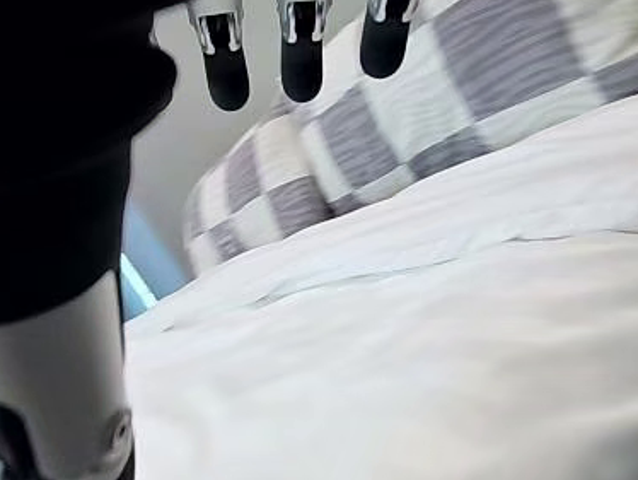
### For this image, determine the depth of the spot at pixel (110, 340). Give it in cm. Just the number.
8

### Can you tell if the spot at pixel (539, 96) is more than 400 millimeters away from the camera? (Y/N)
Y

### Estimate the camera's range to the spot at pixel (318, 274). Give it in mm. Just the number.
684

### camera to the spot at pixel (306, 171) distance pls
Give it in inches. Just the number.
42

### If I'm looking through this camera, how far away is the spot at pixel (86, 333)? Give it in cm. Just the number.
8

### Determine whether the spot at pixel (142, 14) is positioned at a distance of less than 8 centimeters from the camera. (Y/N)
Y

